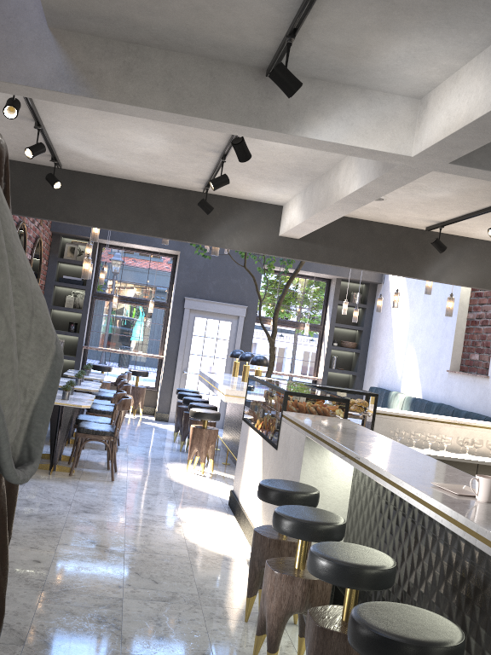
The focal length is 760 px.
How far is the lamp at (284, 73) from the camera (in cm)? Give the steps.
Opposite edges: (289, 41), (288, 98)
Physical size ≈ 24.5 cm
Apparent size = √((289 − 288)² + (98 − 41)²) = 57 px
Depth = focal length × physical size ÷ apparent size = 760 × 24.5 ÷ 57 = 326.7 cm
